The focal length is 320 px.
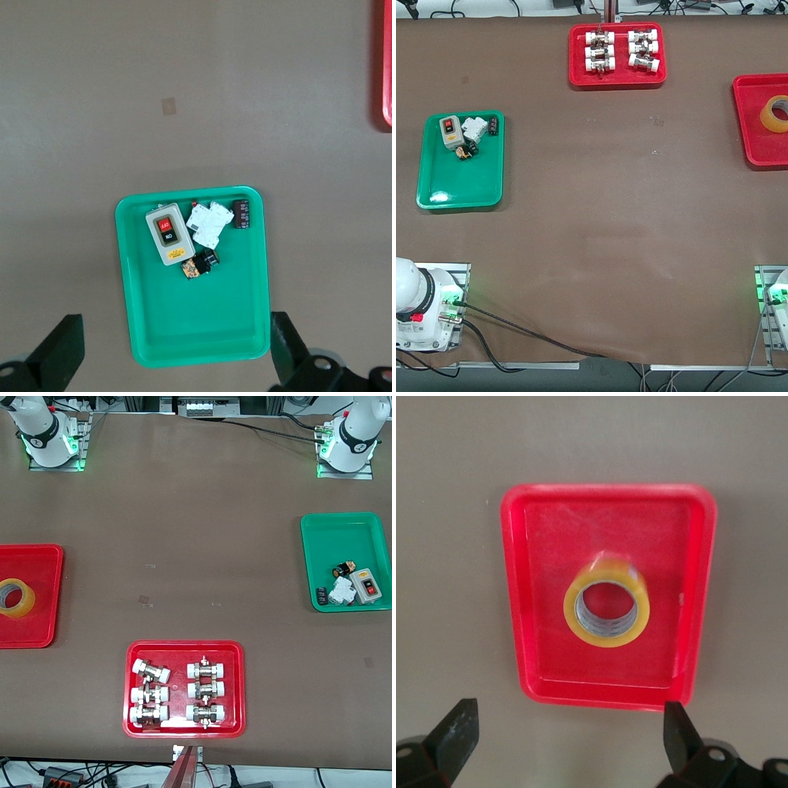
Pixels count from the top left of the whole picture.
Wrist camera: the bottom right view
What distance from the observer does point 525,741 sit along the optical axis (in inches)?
23.00

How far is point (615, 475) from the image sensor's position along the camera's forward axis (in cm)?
39.5

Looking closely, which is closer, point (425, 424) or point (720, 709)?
point (425, 424)

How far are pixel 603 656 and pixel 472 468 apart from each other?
327 millimetres

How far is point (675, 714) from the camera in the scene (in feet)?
0.430

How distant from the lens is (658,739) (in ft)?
1.786

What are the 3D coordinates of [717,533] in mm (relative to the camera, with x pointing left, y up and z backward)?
(-162, 75, -406)

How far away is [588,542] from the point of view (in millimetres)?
432

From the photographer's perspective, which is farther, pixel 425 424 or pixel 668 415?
pixel 425 424

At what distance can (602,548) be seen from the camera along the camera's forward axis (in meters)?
0.433

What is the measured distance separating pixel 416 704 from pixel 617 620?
1.373 feet

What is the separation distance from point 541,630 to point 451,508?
21.8 cm

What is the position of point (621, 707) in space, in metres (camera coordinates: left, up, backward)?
(-0.045, -0.180, -0.490)

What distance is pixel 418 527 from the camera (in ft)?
1.489

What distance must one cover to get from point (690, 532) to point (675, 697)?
0.251 m

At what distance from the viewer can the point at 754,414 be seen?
13.89 inches

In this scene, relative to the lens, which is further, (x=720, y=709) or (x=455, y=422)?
(x=720, y=709)
